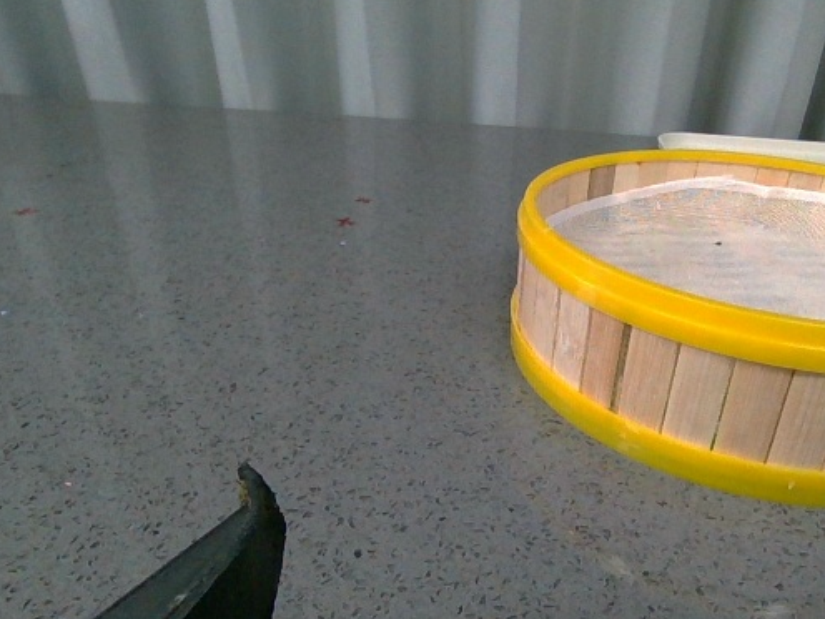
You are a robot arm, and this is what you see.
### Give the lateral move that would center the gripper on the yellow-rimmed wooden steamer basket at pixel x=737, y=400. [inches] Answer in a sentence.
Lining my fingers up with the yellow-rimmed wooden steamer basket at pixel x=737, y=400 takes a sideways move of 2.6 in right.

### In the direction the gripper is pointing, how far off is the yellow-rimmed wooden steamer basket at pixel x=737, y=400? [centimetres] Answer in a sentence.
The along-axis distance from the fingertips to the yellow-rimmed wooden steamer basket at pixel x=737, y=400 works out to 9.9 cm.

